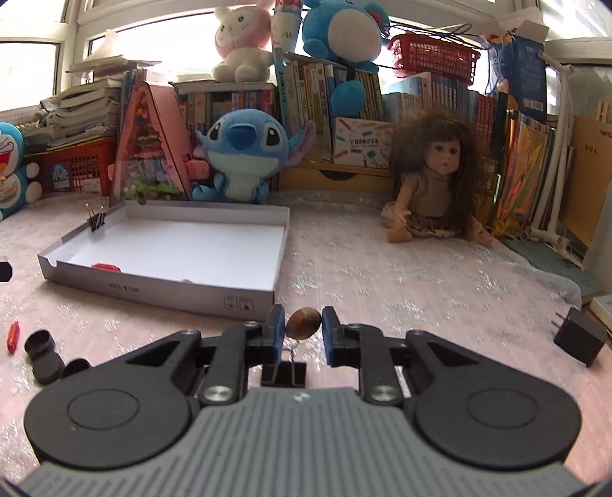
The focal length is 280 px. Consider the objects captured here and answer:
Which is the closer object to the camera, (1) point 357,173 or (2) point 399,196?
(2) point 399,196

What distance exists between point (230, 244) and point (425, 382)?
34.5 centimetres

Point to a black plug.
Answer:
(580, 340)

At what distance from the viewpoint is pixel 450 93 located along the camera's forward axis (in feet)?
1.652

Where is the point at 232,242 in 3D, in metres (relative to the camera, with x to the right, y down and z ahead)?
(-0.096, -0.001, 0.385)

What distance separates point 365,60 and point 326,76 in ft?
0.369

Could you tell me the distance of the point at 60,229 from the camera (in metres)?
0.372

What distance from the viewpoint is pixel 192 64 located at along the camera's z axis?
24.33 inches

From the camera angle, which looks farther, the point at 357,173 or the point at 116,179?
the point at 357,173

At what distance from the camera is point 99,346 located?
0.186m

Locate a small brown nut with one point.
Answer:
[303, 323]

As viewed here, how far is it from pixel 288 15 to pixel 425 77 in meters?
0.331

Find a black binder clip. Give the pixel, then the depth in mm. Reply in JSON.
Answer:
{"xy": [284, 373], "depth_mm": 191}

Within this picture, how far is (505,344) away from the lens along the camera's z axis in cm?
22.4

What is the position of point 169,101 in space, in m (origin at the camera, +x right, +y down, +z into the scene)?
(-0.247, -0.262, 0.440)

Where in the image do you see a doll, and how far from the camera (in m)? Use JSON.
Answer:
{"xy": [436, 187], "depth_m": 0.453}

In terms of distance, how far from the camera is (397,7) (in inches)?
20.71

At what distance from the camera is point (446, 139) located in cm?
40.7

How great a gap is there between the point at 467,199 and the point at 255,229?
0.364 meters

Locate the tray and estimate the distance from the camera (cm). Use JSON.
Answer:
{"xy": [161, 293], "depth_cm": 23.7}

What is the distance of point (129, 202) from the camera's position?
43.6 cm

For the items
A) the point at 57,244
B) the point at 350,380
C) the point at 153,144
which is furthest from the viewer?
the point at 153,144
